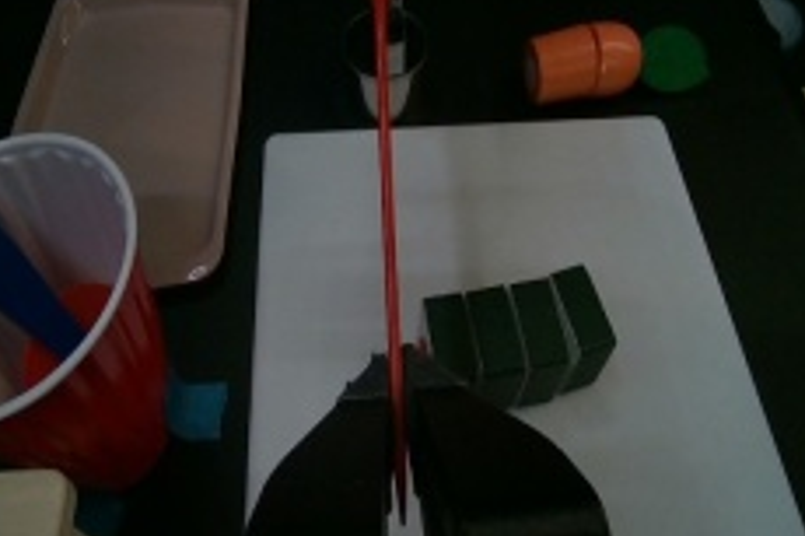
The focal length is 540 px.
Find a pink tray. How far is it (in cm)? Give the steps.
Position in the image: (145, 68)
Endpoints: (19, 116), (235, 134)
Span in pixels = sqrt((235 - 19)**2 + (134 - 116)**2) = 217 px
Physical span ~ 13.9 cm
Distance from the camera = focal length * physical span / span in pixels = 540 * 13.9 / 217 = 34.6 cm
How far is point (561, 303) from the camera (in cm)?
25.5
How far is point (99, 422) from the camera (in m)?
0.212
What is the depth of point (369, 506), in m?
0.078
